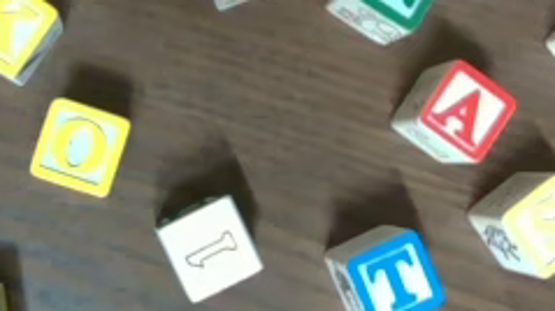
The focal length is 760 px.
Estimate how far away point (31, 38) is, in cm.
27.2
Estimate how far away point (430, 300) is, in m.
0.282
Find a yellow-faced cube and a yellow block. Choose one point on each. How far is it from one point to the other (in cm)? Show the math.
Yellow-faced cube: pixel (82, 140), depth ≈ 27.3 cm
Yellow block: pixel (551, 228), depth ≈ 28.5 cm
Difference in the image plane ≈ 18.0 cm
Depth difference = 28.5 − 27.3 = 1.2 cm
Total distance = √(difference in the image plane² + depth difference²) = √(18.0² + 1.2²) = 18.0 cm
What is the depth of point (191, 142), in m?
0.306
